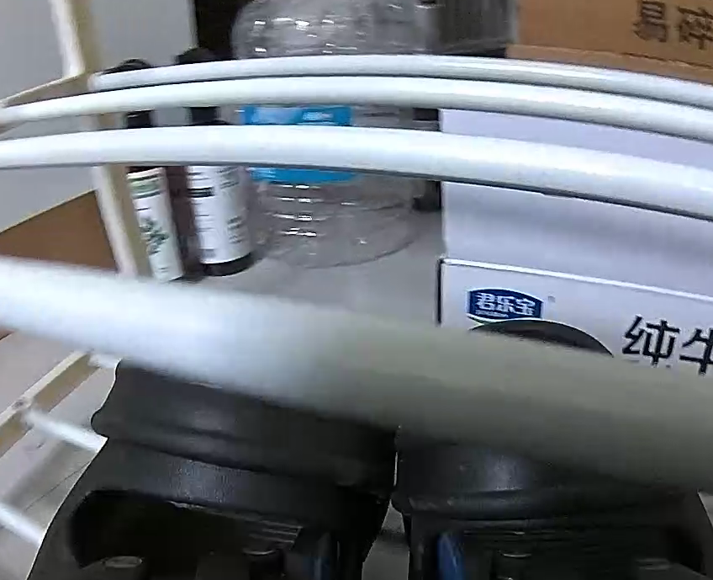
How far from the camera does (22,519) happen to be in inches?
10.05

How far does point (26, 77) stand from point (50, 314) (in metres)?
0.473

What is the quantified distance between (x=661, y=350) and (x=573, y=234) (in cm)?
7.8

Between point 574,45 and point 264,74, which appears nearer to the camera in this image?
point 264,74

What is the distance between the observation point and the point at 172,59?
536 millimetres

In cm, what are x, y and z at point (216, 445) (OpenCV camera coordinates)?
(-2.6, 2.8, 11.0)

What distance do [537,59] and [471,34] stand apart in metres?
0.226

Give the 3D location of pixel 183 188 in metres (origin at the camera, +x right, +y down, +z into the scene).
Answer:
(-0.147, -0.089, 0.519)

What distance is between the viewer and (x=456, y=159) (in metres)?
0.115

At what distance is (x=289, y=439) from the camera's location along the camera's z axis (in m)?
0.110

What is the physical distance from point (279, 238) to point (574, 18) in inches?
12.66

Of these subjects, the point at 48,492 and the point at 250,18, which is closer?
the point at 48,492

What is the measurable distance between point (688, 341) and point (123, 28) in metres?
0.493

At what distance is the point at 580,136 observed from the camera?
10.05 inches

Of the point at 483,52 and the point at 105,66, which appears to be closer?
the point at 105,66

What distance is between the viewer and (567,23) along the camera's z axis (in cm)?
39.9

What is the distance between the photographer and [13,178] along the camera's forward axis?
457 millimetres

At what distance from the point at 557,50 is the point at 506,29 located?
0.261 meters

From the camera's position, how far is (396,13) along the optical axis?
1.751 feet

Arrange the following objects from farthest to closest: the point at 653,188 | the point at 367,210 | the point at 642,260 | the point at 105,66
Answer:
1. the point at 367,210
2. the point at 105,66
3. the point at 642,260
4. the point at 653,188

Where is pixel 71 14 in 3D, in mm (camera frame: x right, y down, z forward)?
(-163, -162, 309)

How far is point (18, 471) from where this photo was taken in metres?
0.335

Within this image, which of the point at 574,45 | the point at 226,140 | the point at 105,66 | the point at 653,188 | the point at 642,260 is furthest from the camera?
the point at 105,66
